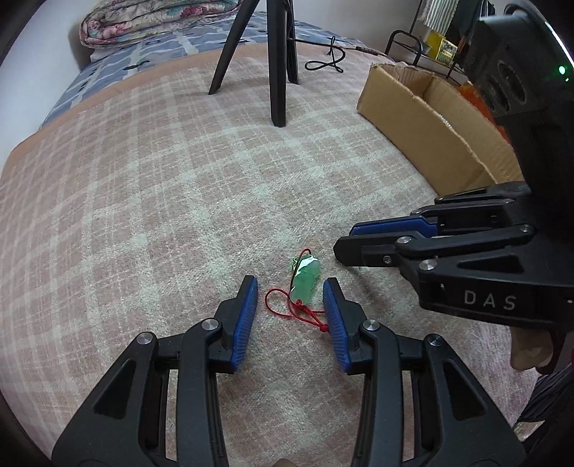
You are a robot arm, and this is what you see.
Out of the pink-and-cream plaid blanket at (151, 201) and the spot at pixel (301, 108), which one is the farther away?
the spot at pixel (301, 108)
Work out how far the spot at pixel (478, 234) is from the camera's viewpoint.
approximately 7 centimeters
How far from the camera would you say the spot at pixel (243, 247) is?
approximately 13 centimeters
How much distance separates the camera from the spot at pixel (158, 159)?
approximately 16 centimeters
Which object has the greater depth, the spot at pixel (246, 157) or the spot at pixel (125, 284)?
the spot at pixel (246, 157)
Work out how far the spot at pixel (282, 72) is from the camera's viewpoint.
approximately 18 centimeters
